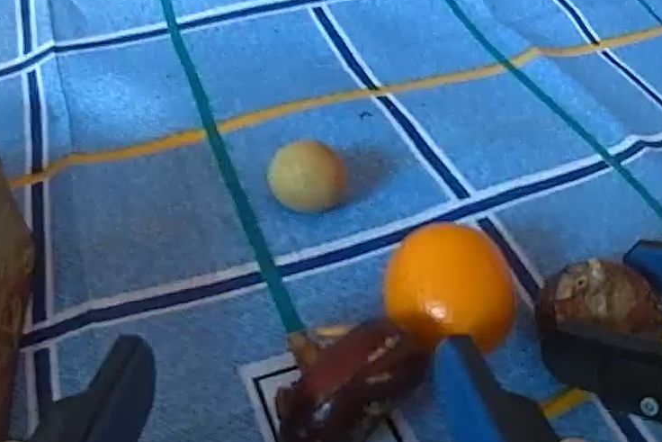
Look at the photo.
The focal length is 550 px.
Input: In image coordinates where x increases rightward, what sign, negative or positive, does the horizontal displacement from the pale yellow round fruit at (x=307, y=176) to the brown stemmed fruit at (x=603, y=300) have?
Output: positive
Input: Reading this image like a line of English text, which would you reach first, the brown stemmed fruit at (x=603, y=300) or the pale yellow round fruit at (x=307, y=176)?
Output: the pale yellow round fruit
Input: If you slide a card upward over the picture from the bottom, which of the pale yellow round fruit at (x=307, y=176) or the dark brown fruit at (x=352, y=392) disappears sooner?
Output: the dark brown fruit
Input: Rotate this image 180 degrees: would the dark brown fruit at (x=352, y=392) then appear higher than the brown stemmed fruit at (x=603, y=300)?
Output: yes
